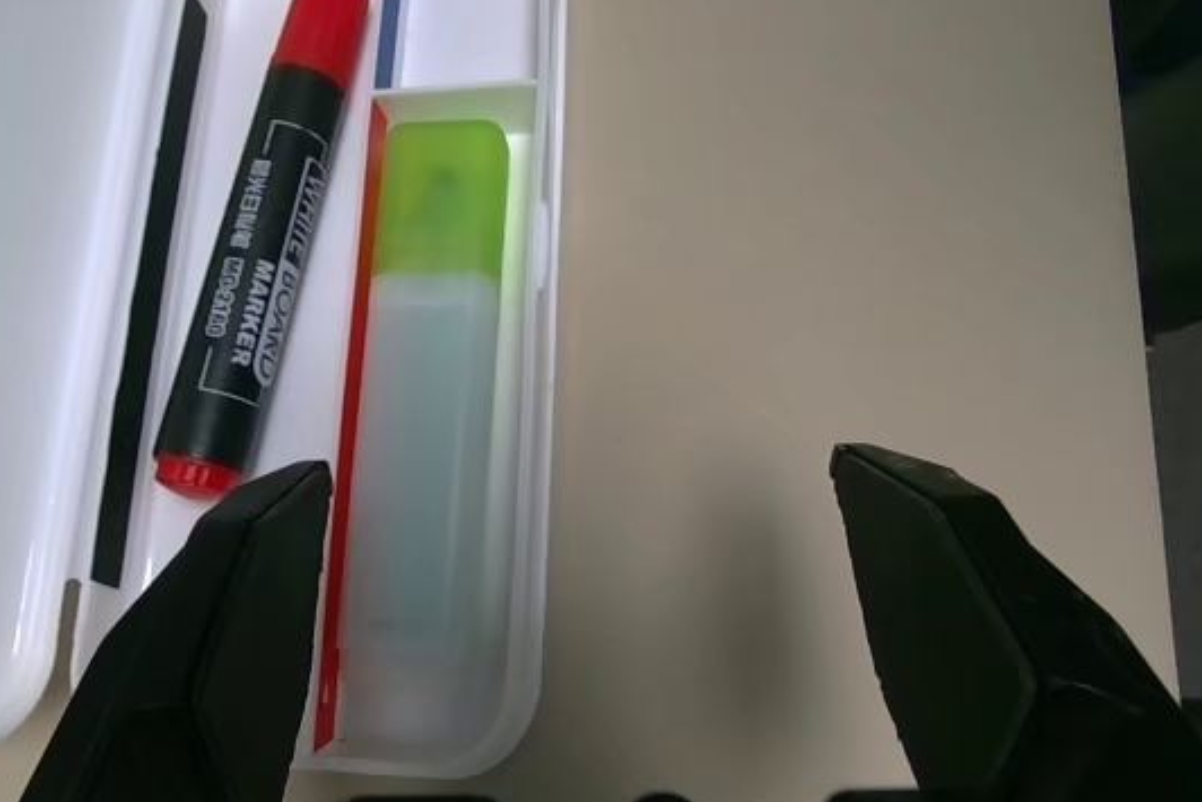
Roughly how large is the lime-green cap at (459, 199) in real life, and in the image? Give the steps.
True size ≈ 2.5 cm
Edges: (381, 193), (505, 203)
Size in pixels = √((505 − 381)² + (203 − 193)²) = 124 px
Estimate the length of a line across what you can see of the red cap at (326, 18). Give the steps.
True size ≈ 1.6 cm
Edges: (292, 6), (362, 31)
Size in pixels = √((362 − 292)² + (31 − 6)²) = 74 px
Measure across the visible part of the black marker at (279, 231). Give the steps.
True size ≈ 1.8 cm
Edges: (224, 216), (311, 241)
Size in pixels = √((311 − 224)² + (241 − 216)²) = 91 px
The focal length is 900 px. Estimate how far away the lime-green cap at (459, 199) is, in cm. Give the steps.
Distance from the camera = focal length × true size / size in pixels = 900 × 2.5 / 124 = 18.1 cm
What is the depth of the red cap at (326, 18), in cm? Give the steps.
Distance from the camera = focal length × true size / size in pixels = 900 × 1.6 / 74 = 19.5 cm
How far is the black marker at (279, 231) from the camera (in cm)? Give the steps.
Distance from the camera = focal length × true size / size in pixels = 900 × 1.8 / 91 = 17.8 cm
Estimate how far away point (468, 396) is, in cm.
17.3
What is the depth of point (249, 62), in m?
0.206
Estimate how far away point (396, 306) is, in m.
0.176
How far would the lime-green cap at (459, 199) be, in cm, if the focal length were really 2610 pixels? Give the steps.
Distance from the camera = focal length × true size / size in pixels = 2610 × 2.5 / 124 = 52.6 cm
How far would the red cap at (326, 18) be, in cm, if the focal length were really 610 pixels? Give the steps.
Distance from the camera = focal length × true size / size in pixels = 610 × 1.6 / 74 = 13.2 cm
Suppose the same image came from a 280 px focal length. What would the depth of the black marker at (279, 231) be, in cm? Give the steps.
Distance from the camera = focal length × true size / size in pixels = 280 × 1.8 / 91 = 5.5 cm
